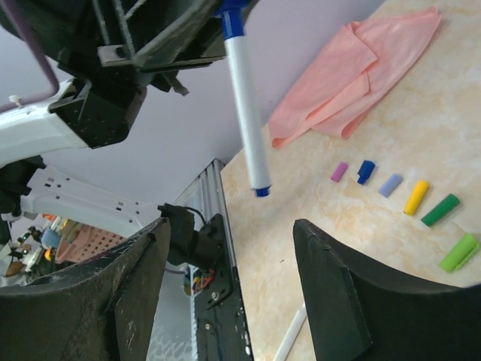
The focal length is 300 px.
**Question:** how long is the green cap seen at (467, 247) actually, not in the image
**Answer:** approx. 4 centimeters

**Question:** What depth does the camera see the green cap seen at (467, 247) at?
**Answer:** approx. 27 centimeters

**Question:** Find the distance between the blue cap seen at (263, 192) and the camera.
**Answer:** approx. 14 centimeters

